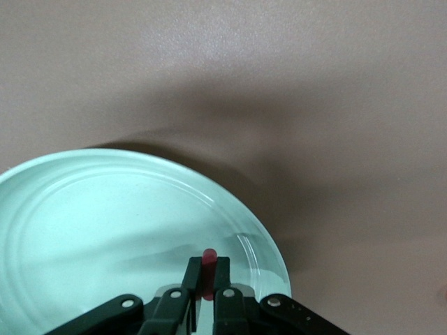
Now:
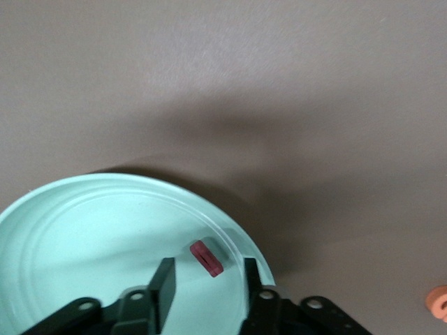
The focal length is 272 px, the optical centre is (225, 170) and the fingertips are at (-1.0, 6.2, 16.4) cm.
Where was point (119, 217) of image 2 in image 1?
[115, 200]
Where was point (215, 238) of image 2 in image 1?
[223, 224]
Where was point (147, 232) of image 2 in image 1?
[147, 218]
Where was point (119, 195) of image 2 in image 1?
[113, 175]
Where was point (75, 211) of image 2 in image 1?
[64, 192]
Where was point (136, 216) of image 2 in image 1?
[134, 199]
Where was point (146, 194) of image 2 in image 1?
[144, 174]
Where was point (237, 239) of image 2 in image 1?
[246, 226]
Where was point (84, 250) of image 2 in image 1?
[77, 237]
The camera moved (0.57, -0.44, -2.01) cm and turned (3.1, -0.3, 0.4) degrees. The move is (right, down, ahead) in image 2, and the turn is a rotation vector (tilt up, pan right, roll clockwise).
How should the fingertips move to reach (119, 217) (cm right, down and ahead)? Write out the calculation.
Match in image 1: (115, 200)
Lens distortion: small
With the camera's turn undone = (115, 200) rotated by (-3.1, 0.3, -0.4) degrees = (116, 216)
Shift in x = 116 − 119 = -3 px, too small to triangulate
Depth by eye ≈ 17.4 cm
Right of the camera = (x − centre x) × depth / focal length = (119 − 225) × 17.4 / 272 = -6.8 cm
Down from the camera = (y − centre y) × depth / focal length = (217 − 170) × 17.4 / 272 = 3.0 cm
Offset = (right, down, depth) − fingertips = (-6.8, 3.0, 17.4) − (-1.0, 6.2, 16.4) = (-5.8, -3.2, 1.0) cm
Would closing now pinch that exact spot? no
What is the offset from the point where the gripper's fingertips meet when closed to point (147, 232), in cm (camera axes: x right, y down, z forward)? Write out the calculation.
Match in image 1: (147, 218)
Lens distortion: small
With the camera's turn undone = (147, 218) rotated by (-3.1, 0.3, -0.4) degrees = (148, 234)
Shift in y = 234 − 232 = 2 px, too small to triangulate
Depth by eye ≈ 17.7 cm
Right of the camera = (x − centre x) × depth / focal length = (147 − 225) × 17.7 / 272 = -5.1 cm
Down from the camera = (y − centre y) × depth / focal length = (232 − 170) × 17.7 / 272 = 4.0 cm
Offset = (right, down, depth) − fingertips = (-5.1, 4.0, 17.7) − (-1.0, 6.2, 16.4) = (-4.1, -2.2, 1.3) cm
Would closing now pinch that exact spot? no
